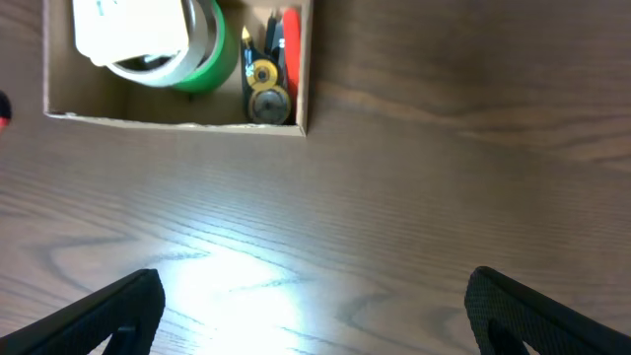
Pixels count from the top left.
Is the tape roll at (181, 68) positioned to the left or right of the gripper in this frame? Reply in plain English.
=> Aligning the TCP with the tape roll at (181, 68) requires a shift to the left.
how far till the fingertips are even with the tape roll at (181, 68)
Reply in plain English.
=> Depth-wise, along the approach, the tape roll at (181, 68) lies in front of the fingers by 20 cm.
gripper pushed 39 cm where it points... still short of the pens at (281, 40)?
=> No
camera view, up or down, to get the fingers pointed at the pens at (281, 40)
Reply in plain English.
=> For pointing at the pens at (281, 40), the required shift in the wrist image is up.
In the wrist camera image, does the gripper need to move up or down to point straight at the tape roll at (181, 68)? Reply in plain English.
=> To be aimed dead at the tape roll at (181, 68), I should move in my camera view up.
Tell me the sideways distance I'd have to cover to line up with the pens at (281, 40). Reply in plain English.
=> With respect to the gripper tips, the lateral displacement of the pens at (281, 40) is 3 cm to the left.
